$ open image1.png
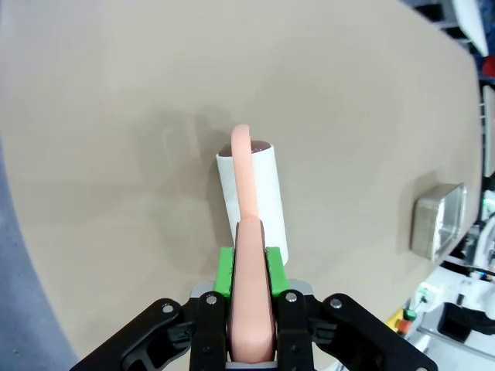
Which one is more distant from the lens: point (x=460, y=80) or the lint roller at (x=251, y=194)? point (x=460, y=80)
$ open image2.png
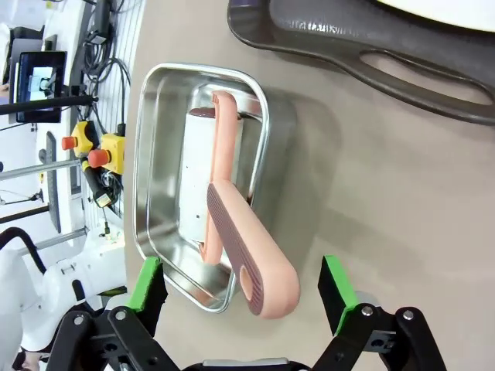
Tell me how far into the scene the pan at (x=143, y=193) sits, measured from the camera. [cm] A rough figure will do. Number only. 25
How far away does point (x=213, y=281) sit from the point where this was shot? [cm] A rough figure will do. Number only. 24
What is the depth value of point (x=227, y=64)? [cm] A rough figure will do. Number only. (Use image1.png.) 22
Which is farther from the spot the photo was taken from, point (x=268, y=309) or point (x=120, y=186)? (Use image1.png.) point (x=120, y=186)
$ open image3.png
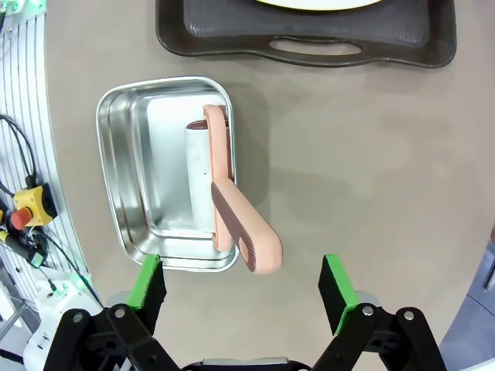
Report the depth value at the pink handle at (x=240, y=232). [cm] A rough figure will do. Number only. 15
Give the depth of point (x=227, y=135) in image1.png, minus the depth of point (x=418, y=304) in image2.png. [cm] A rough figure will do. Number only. 7
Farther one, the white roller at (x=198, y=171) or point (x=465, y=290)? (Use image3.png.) point (x=465, y=290)
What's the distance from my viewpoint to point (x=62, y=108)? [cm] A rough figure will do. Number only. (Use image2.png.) 76
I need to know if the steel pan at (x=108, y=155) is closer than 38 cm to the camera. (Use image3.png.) Yes
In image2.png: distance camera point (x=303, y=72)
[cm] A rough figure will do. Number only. 19
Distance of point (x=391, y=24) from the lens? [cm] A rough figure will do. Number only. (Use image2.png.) 14
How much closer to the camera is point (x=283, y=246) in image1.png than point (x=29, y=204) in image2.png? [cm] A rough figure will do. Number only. 111
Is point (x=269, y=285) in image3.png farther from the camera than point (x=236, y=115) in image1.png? Yes
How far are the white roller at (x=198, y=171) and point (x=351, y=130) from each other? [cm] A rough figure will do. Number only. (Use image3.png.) 15
